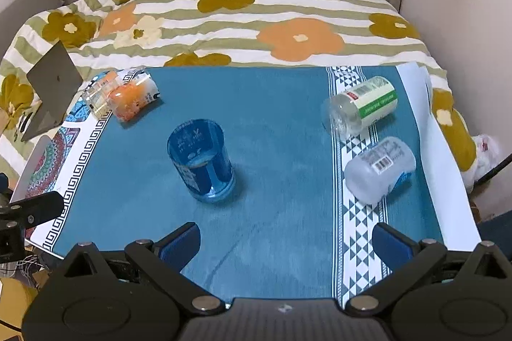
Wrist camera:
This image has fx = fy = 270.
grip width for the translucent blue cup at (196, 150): 58 millimeters
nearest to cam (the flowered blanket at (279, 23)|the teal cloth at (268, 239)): the teal cloth
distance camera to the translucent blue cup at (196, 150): 321 millimeters
